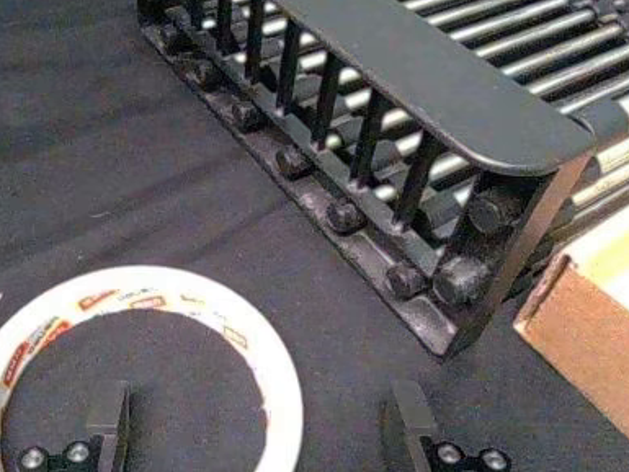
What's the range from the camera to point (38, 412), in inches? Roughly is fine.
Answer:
7 in
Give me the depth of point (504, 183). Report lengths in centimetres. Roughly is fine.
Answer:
16 cm
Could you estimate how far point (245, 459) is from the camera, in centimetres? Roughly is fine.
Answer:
18 cm
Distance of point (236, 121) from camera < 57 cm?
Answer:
yes
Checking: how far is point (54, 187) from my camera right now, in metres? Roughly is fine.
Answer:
0.24 m
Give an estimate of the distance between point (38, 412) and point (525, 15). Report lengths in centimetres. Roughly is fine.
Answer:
30 cm
